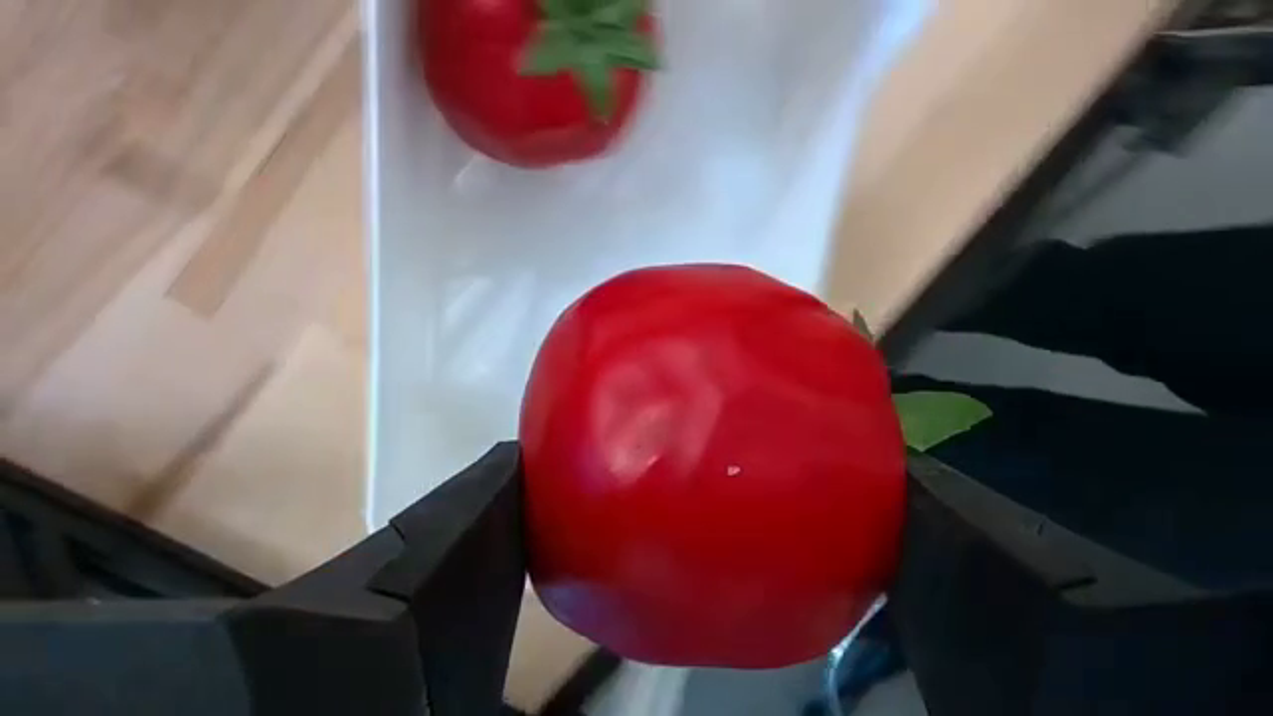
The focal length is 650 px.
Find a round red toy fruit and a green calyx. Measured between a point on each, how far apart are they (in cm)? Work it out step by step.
Round red toy fruit: at (713, 454), depth ~ 8.1 cm
Green calyx: at (589, 40), depth ~ 16.6 cm
Offset in the image plane ~ 9.8 cm
Depth offset = 16.6 - 8.1 = 8.5 cm
Distance = sqrt(offset in the image plane**2 + depth offset**2) = sqrt(9.8**2 + 8.5**2) = 13.0 cm
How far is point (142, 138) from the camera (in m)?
0.205
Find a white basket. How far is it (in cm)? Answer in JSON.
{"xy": [713, 187], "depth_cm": 25.0}
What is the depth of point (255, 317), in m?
0.229
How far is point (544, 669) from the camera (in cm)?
30.7
